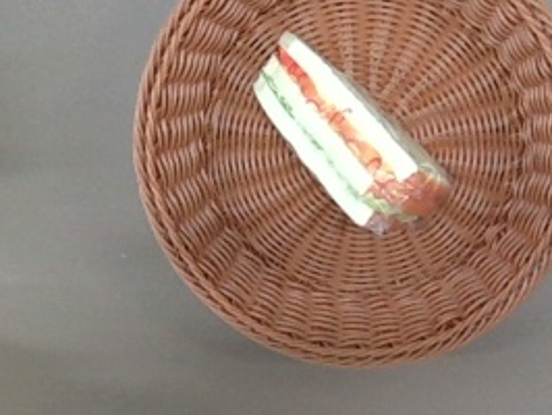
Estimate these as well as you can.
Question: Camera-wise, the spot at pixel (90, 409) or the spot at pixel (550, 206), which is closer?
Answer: The spot at pixel (550, 206)

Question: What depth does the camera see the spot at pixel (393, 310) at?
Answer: Around 570 mm

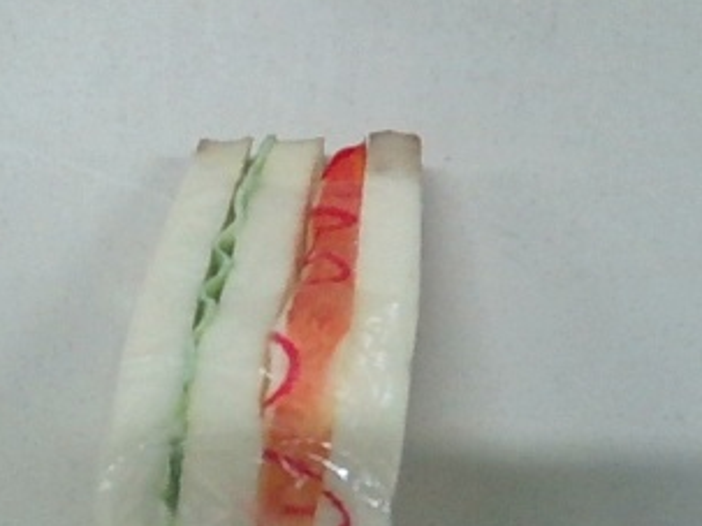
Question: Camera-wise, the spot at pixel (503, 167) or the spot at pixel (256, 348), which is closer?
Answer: The spot at pixel (256, 348)

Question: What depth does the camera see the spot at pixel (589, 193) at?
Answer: Around 210 mm

